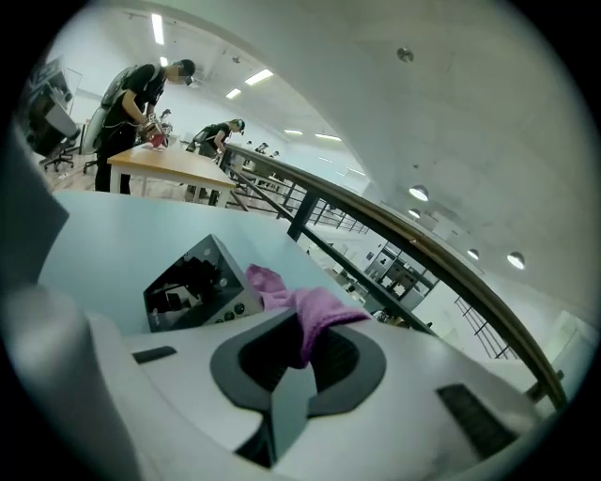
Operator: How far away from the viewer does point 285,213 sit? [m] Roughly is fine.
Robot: 0.78 m.
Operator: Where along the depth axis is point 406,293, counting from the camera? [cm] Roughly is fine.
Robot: 667 cm.
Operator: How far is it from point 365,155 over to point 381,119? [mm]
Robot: 1097 mm.
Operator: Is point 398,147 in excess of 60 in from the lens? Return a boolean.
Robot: True
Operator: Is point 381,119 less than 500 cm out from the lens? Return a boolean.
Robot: True
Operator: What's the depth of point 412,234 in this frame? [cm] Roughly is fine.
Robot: 37 cm.
